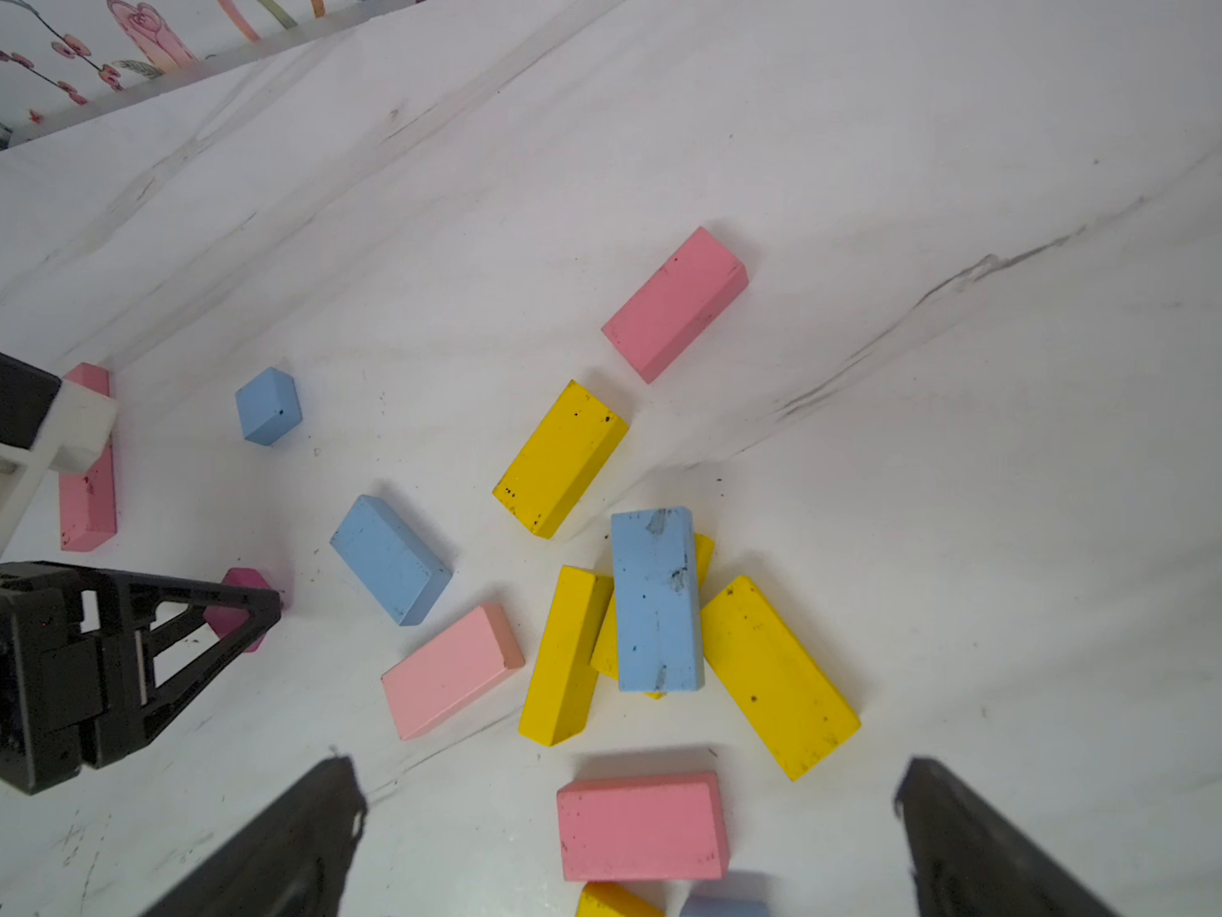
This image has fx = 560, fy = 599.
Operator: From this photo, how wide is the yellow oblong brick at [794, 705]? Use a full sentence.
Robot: The yellow oblong brick at [794, 705] is roughly 3.0 cm across.
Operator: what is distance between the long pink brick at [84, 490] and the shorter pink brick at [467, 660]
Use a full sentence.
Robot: Between the long pink brick at [84, 490] and the shorter pink brick at [467, 660], the distance is 30.3 cm.
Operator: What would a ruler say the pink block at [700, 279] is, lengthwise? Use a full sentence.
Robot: A ruler laid along the pink block at [700, 279] would read about 6.0 cm.
